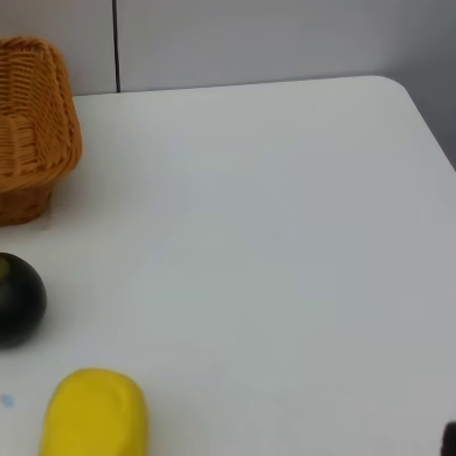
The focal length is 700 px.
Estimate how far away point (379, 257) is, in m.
0.52
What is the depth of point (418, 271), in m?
0.51
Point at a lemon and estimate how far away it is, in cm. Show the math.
Position in the image: (95, 435)
Edges: (42, 440), (145, 452)
Size in the image = sqrt((145 - 42)^2 + (452 - 440)^2) = 104 px
Actual size ≈ 5.5 cm
Distance = focal length * actual size / size in the image = 700 * 5.5 / 104 = 37.0 cm
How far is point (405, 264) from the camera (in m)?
0.52
